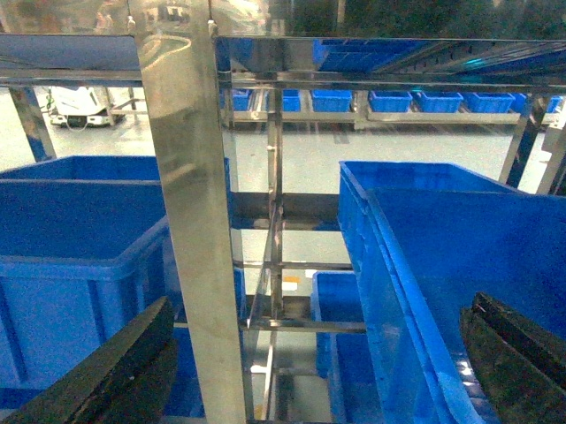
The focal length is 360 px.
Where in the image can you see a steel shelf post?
(190, 220)

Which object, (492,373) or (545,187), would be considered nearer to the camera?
(492,373)

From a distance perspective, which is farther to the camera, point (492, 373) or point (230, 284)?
point (230, 284)

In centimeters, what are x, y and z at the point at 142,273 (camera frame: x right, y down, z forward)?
(-16.2, 5.8, 39.2)

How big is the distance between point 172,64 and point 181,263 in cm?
11.8

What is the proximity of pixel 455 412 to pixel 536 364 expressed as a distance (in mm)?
168

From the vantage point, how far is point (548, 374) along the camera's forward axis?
0.07m

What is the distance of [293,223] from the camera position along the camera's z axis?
1036mm

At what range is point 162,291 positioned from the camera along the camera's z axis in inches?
18.03

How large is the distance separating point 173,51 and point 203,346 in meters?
0.20

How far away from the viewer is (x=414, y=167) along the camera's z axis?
1.01 meters

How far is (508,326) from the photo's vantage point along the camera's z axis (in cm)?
8.2

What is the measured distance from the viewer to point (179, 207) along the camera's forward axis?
206 millimetres

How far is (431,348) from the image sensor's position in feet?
0.86

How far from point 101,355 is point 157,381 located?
0.072 ft

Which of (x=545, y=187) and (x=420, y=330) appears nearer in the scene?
(x=420, y=330)

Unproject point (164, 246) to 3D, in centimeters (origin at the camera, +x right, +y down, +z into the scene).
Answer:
(-15.9, 3.3, 45.3)

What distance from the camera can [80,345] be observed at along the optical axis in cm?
38.9
